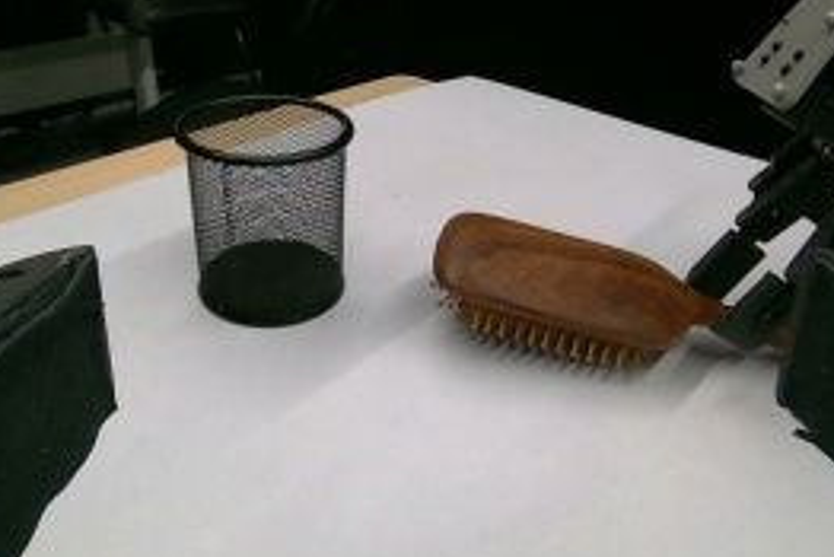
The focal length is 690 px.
What's the distance to the cup at column 249, row 243 from the camera position?
[A] 34.3 cm
[B] 21.2 cm
A
What's the distance to the brush at column 549, row 291 from the camera position?
[A] 14.2 cm
[B] 54.1 cm
[C] 34.6 cm
[D] 22.2 cm
C
From this photo, how wide is the brush at column 549, row 291?
[A] 3.1 cm
[B] 6.1 cm
[C] 22.8 cm
[D] 11.8 cm
B
